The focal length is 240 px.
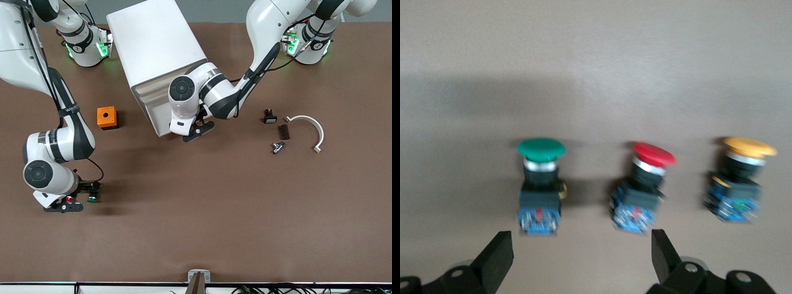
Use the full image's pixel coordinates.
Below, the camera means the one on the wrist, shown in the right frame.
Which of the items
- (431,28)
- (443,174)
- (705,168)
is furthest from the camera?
(705,168)

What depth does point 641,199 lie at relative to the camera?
0.686ft

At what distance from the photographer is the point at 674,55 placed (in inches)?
8.21

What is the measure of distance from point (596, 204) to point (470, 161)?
0.12 m

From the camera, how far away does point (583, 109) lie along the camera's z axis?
0.21 m

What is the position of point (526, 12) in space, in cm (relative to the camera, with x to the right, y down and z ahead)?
(-5.6, -10.6, 18.4)

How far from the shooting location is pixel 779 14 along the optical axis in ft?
0.70

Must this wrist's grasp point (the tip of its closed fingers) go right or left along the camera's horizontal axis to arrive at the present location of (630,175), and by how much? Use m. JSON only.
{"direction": "right", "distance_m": 0.042}

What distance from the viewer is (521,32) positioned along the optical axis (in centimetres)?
18.7

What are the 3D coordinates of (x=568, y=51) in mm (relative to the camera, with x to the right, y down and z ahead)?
(-24, -80, 196)

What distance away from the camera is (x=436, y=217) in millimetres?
215

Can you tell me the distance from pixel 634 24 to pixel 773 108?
0.16 meters

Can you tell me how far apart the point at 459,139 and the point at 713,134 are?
234 millimetres

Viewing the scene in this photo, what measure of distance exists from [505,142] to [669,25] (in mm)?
174

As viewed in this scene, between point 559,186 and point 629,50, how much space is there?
131mm

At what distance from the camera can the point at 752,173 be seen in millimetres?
220

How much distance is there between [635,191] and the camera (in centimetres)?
20.7

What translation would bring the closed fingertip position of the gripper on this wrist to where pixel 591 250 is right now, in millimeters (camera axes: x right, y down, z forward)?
(5, 48, 83)

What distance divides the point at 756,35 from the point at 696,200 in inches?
6.60

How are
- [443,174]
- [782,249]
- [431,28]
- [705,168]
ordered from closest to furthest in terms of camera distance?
[431,28], [443,174], [705,168], [782,249]

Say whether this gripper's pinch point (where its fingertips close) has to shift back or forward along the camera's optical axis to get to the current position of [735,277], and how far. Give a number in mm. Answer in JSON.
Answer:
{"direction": "back", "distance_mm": 68}

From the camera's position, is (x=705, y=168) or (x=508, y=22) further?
(x=705, y=168)

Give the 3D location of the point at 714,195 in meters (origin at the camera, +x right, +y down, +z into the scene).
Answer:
(0.116, 0.047, 0.233)

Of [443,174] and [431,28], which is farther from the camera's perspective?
[443,174]

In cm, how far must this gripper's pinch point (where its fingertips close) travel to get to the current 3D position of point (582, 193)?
6.8

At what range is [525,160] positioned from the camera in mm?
191

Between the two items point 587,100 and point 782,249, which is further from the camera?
point 782,249
